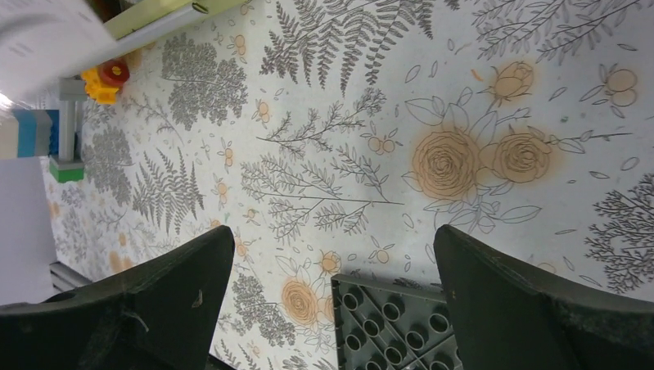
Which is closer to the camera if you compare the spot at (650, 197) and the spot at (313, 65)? spot at (650, 197)
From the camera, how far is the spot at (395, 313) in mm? 234
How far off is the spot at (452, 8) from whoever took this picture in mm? 191
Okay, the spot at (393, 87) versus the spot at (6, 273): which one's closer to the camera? spot at (393, 87)
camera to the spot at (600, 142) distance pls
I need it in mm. 161
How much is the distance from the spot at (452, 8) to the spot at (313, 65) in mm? 100
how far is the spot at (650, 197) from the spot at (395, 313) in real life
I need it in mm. 151
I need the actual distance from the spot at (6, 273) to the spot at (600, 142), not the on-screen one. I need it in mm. 890
